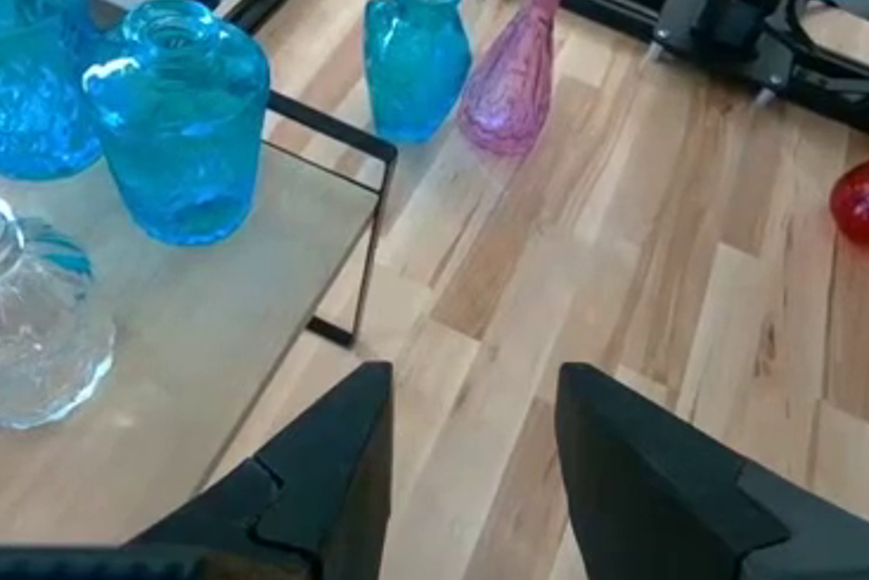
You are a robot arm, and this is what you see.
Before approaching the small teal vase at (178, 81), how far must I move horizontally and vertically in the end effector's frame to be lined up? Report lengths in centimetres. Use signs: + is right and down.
[-9.7, -2.3]

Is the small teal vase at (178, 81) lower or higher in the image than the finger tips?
higher

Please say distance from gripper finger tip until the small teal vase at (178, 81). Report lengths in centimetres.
21.0

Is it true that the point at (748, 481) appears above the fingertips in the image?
no

